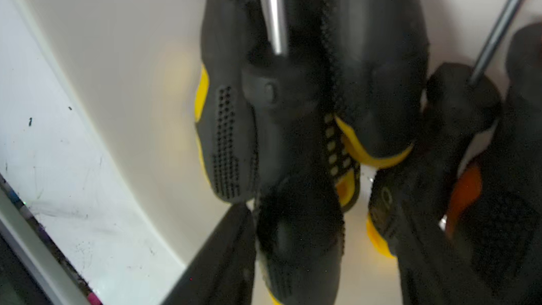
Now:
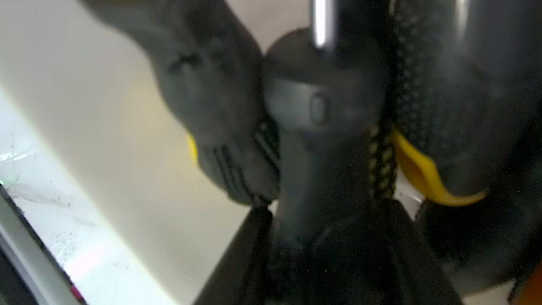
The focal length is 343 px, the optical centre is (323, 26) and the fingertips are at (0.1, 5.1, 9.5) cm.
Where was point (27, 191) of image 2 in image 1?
[48, 207]
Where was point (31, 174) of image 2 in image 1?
[52, 191]
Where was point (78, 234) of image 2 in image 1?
[95, 243]
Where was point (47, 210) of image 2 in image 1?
[67, 223]
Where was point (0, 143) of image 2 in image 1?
[23, 165]
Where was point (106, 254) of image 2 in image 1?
[121, 258]
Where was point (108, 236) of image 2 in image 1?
[123, 240]
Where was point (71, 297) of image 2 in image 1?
out of view
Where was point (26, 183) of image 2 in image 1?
[47, 200]
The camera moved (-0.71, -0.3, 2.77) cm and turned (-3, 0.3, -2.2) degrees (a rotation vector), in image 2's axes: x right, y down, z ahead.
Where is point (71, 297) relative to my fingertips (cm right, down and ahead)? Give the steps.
Same point in image 1: out of view, so can't triangulate
Depth ≈ 19.4 cm
Right of the camera ≈ -14.3 cm
Down from the camera ≈ 14.3 cm
From the fingertips = (right, down, depth) − fingertips = (-14.3, 14.3, 19.4) − (0.1, 5.1, 9.5) = (-14.4, 9.2, 9.9) cm
Between the fingers? no
